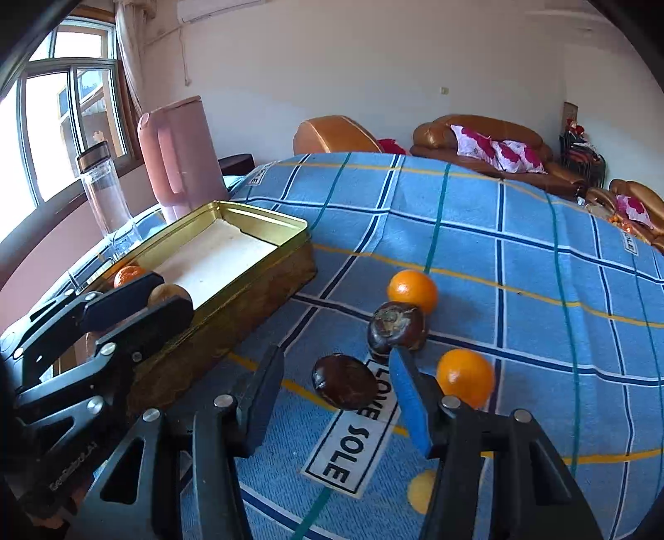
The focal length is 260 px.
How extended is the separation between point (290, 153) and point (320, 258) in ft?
7.579

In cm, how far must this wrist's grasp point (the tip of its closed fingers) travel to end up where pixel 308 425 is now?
5.1

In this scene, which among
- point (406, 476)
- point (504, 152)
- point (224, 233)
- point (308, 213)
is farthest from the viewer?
point (504, 152)

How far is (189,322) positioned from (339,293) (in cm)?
14.0

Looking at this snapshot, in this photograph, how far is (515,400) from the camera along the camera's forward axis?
0.127 meters

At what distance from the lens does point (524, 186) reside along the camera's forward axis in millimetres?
250

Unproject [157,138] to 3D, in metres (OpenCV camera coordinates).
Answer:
(-0.250, -0.207, 0.248)

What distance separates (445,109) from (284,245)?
288.1 cm

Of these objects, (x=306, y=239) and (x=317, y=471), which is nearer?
(x=317, y=471)

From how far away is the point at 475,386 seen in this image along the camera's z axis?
0.119 meters

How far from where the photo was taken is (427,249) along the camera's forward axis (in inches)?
10.06

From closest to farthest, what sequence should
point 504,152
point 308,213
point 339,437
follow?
1. point 339,437
2. point 308,213
3. point 504,152

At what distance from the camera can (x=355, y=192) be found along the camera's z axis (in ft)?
1.089

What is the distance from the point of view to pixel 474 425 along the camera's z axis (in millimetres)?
57

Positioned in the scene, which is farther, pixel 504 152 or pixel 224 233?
pixel 504 152

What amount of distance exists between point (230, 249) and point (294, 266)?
0.401 feet

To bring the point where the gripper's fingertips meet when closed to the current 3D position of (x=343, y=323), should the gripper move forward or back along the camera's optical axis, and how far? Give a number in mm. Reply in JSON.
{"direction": "forward", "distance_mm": 69}

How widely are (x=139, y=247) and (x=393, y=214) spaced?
0.324 m

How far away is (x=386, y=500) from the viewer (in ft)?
0.322

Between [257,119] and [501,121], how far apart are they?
261.6 centimetres

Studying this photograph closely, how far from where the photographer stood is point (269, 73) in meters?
1.624

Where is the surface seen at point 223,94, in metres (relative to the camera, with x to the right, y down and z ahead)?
(-1.004, -1.720, 1.649)

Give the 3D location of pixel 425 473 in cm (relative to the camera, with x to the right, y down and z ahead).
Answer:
(4.6, 9.4, 9.7)

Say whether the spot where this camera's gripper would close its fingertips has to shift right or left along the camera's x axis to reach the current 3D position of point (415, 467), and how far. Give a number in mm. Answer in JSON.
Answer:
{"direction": "right", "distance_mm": 44}

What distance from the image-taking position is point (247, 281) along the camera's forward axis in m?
0.180

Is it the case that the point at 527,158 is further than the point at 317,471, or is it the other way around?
the point at 527,158

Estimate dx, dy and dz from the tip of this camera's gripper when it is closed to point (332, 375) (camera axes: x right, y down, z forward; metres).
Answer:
(-0.002, 0.013, 0.007)
